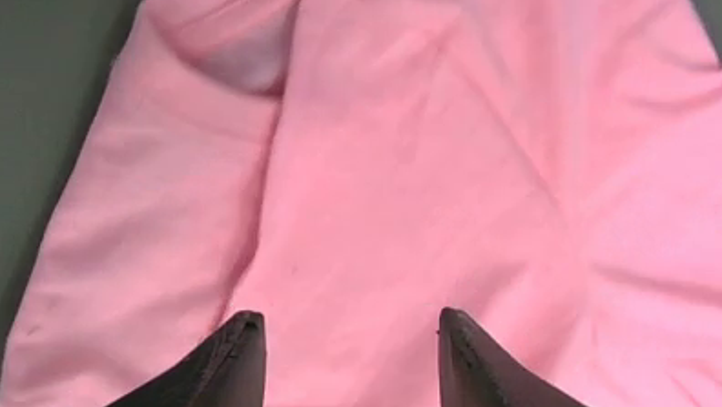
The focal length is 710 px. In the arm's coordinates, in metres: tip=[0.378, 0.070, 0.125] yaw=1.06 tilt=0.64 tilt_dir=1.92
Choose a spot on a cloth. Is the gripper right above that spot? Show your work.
Cloth: pixel (471, 104)
Going straight down, the gripper lands at: (216, 182)
Error right in the image ≈ 0.096 m
Error up in the image ≈ 0.017 m
Image right, in the arm's axes = (cos(yaw), sin(yaw)) = (cos(1.06), sin(1.06)) = (0.489, 0.872)
Image up, in the arm's axes = (-sin(yaw), cos(yaw)) = (-0.872, 0.489)
Move = error right × image right + error up × image up = 0.096 × (0.489, 0.872) + 0.017 × (-0.872, 0.489) = (0.032, 0.092) m
Goal = tip + move = (0.378, 0.070) + (0.032, 0.092) = (0.410, 0.162) m
Length of the move = √(0.032² + 0.092²) = 0.097 m
Lined up (within 0.02 m)? 0.097 ≥ 0.02, so no
